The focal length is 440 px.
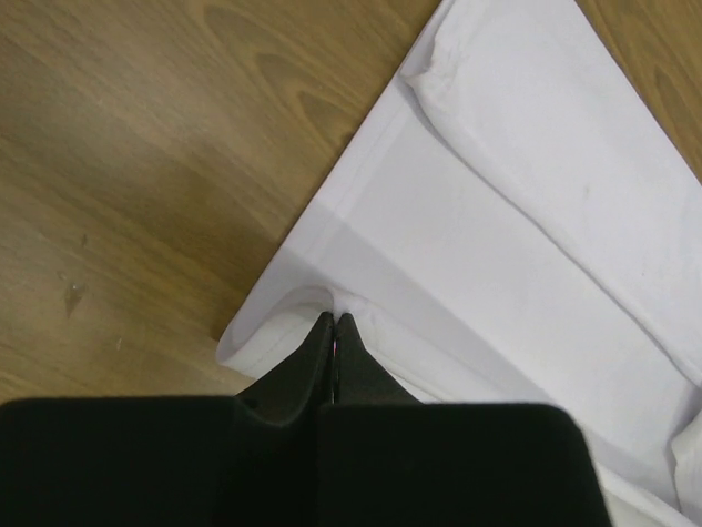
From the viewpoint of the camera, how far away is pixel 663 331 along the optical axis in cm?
32.7

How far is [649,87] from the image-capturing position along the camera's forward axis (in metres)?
0.274

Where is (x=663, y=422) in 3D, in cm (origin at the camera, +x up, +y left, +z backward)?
(-13.1, -25.9, -35.1)

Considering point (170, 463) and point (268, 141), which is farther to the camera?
point (268, 141)

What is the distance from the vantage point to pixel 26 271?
0.566ft

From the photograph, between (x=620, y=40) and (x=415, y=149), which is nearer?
(x=415, y=149)

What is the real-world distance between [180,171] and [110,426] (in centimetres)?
17.1

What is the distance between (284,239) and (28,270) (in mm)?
105

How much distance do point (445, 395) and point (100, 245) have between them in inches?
7.86

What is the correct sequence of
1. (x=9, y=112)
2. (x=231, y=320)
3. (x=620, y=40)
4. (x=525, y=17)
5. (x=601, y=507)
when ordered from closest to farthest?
1. (x=601, y=507)
2. (x=9, y=112)
3. (x=231, y=320)
4. (x=525, y=17)
5. (x=620, y=40)

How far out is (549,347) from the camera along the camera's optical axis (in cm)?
28.6

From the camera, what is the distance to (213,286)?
0.657ft

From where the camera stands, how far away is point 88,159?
6.82 inches

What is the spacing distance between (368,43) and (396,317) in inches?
5.46

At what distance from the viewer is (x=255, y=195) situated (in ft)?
0.654

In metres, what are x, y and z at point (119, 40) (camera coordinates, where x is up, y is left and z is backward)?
(0.087, 0.090, -0.170)

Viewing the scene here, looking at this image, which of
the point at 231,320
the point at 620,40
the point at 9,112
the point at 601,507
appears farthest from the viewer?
the point at 620,40

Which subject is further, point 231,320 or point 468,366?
point 468,366

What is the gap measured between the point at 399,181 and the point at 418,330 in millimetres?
84

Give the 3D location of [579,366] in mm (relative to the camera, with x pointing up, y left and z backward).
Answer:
(-72, -160, -300)

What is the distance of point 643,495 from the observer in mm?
340

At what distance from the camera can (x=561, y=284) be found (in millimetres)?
279

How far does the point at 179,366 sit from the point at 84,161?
9.7cm
